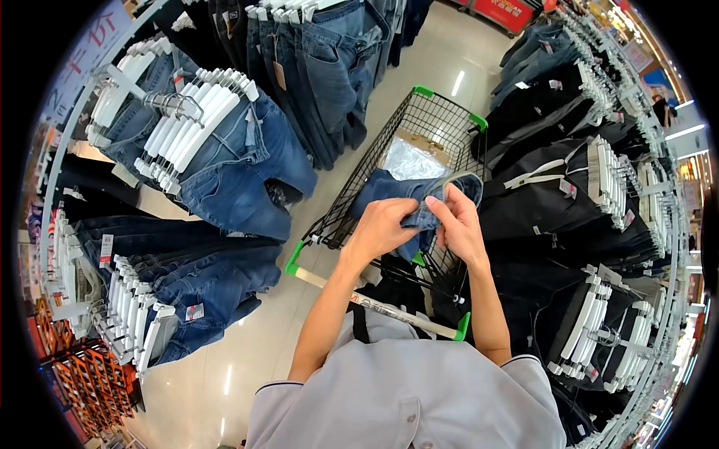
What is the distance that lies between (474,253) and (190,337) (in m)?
0.829

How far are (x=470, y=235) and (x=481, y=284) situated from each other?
0.315 feet

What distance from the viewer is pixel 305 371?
341 mm

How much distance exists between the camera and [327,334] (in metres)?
0.377

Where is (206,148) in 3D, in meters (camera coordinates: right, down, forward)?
(-0.387, -0.216, 0.406)

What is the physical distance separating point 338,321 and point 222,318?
1.810ft

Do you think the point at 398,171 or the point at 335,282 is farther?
the point at 398,171

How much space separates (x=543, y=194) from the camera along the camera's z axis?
2.236 ft

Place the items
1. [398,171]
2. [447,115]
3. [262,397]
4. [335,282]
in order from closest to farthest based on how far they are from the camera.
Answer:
[262,397], [335,282], [447,115], [398,171]

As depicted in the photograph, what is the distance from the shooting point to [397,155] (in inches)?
41.27

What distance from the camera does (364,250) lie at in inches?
14.31

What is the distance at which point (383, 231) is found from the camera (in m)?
0.352

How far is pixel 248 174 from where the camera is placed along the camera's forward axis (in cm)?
64.0

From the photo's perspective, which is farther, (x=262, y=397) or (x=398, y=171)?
(x=398, y=171)

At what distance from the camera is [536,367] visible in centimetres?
25.3

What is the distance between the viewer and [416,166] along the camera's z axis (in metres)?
1.050

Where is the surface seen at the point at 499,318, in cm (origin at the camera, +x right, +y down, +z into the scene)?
(23.9, 14.7, 35.9)

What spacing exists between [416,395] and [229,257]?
0.722 metres

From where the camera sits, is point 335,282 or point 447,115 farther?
point 447,115

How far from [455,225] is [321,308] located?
255 mm

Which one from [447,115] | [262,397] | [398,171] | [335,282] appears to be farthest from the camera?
[398,171]

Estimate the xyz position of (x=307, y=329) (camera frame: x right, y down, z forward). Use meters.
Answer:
(-0.113, 0.161, 0.375)

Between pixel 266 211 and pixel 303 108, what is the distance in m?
0.475
